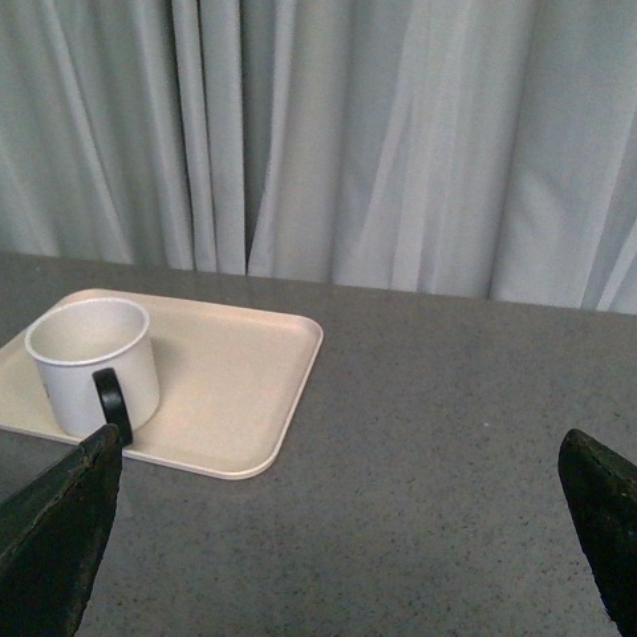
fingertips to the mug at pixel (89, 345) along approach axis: 12 in.
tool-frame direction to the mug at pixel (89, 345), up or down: Down.
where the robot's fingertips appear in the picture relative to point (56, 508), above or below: Above.
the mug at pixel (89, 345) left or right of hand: Left.
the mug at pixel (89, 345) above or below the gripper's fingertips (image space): Above.
